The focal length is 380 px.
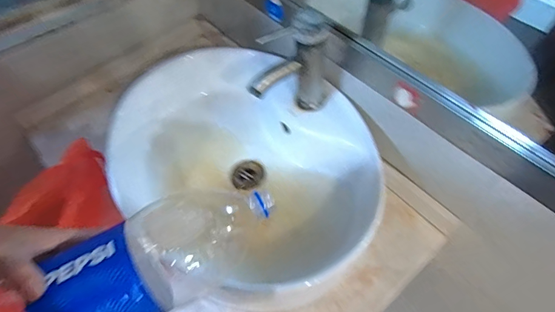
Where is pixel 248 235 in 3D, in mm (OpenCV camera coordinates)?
(-50, 136, 646)

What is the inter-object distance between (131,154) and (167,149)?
2.75 inches

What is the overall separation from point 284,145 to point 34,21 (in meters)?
0.614

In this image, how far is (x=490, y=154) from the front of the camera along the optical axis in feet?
1.707

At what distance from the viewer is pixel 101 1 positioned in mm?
869

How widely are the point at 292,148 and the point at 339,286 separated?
0.260 m

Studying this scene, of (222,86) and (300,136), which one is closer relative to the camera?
(300,136)

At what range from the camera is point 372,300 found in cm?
62.4

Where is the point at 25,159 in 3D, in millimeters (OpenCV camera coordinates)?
(-608, 7, 919)

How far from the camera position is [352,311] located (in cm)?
61.6

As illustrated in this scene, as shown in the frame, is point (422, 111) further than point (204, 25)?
No

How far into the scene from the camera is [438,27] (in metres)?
0.904

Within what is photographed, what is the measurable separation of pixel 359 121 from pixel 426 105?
0.129 meters

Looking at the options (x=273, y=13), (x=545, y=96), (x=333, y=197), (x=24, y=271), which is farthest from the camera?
(x=545, y=96)

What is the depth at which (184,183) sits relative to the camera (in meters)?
0.730

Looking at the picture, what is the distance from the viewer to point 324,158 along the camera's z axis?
694 millimetres

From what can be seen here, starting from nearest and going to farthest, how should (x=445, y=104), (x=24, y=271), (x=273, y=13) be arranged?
(x=24, y=271) → (x=445, y=104) → (x=273, y=13)

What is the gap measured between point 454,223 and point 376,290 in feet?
0.591

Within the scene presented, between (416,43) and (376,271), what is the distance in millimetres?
601

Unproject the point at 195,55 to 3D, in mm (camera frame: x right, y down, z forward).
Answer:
(-167, -204, 761)

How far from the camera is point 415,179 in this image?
664 millimetres

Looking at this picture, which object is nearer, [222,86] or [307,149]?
[307,149]

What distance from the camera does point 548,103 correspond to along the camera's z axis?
3.019 ft
